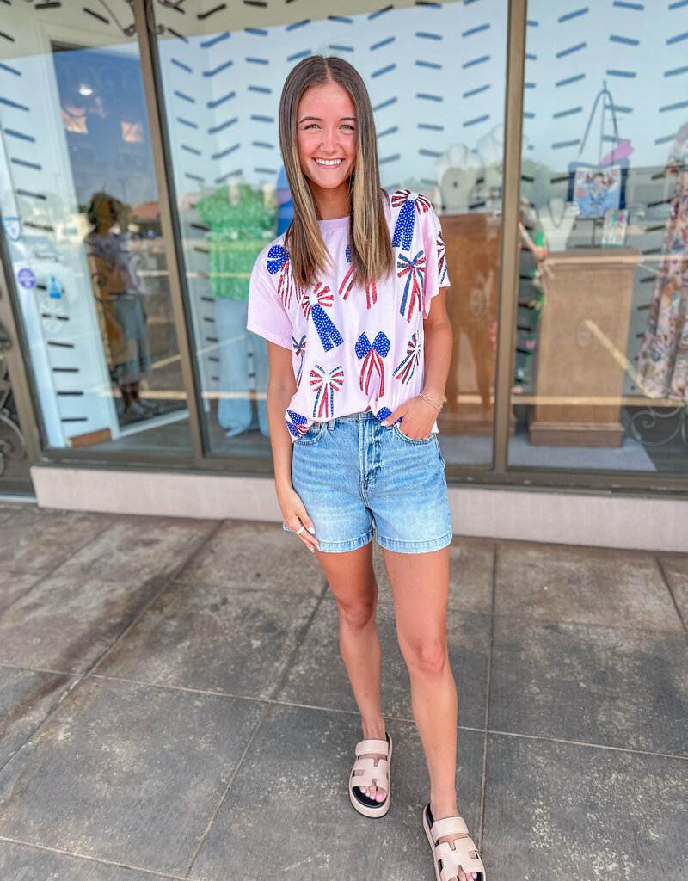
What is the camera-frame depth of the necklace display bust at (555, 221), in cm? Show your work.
Edge pixels: (556, 197), (556, 251)
Actual size across the line of sight ≈ 27.1 cm
Size in the image = 251 - 197 = 54 px
Focal length ≈ 650 px
Distance from the camera = focal length * actual size / size in the image = 650 * 27.1 / 54 = 326.2 cm
